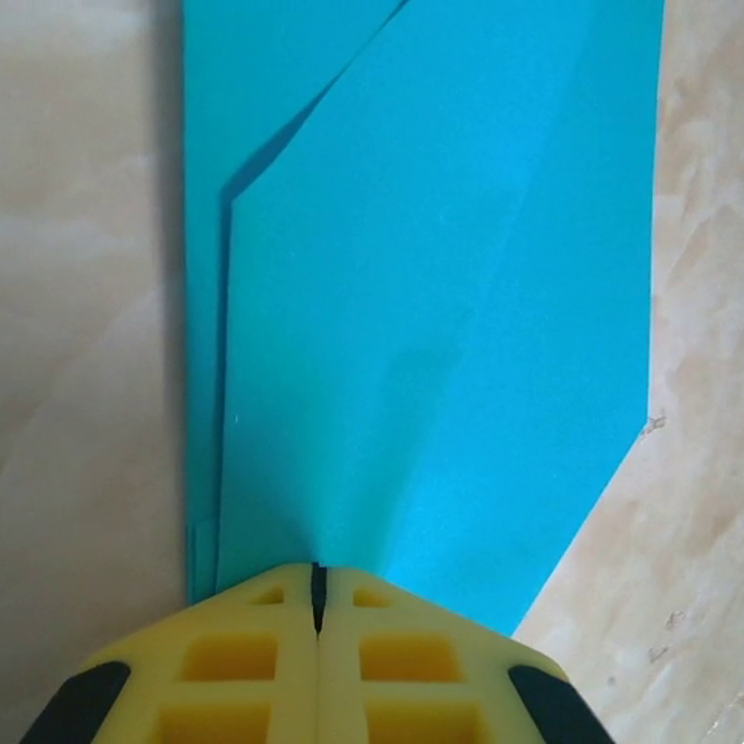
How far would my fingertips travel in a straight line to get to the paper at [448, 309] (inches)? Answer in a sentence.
Measured at the fingertips, my distance to the paper at [448, 309] is 2.0 inches.
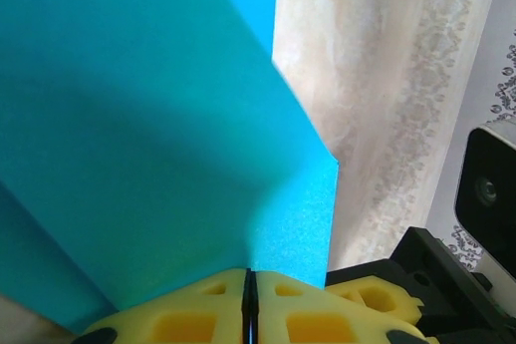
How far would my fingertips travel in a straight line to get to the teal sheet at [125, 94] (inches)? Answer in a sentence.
Measured at the fingertips, my distance to the teal sheet at [125, 94] is 2.2 inches.
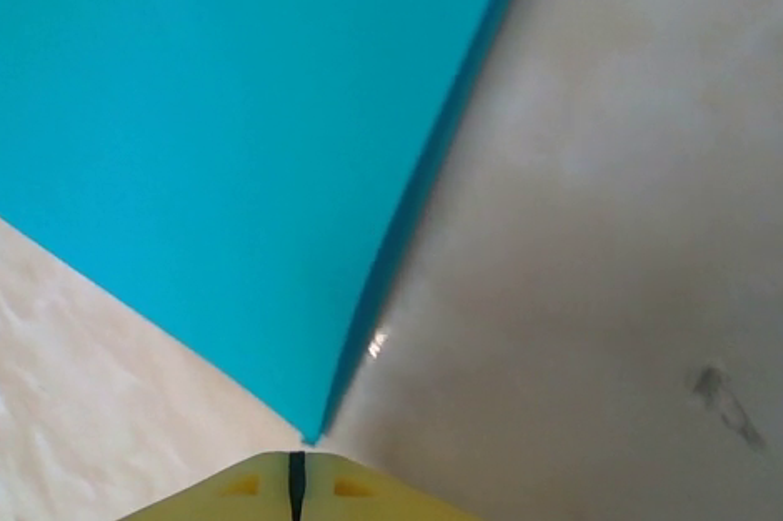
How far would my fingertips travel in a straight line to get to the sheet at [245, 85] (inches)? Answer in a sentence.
Measured at the fingertips, my distance to the sheet at [245, 85] is 2.4 inches.
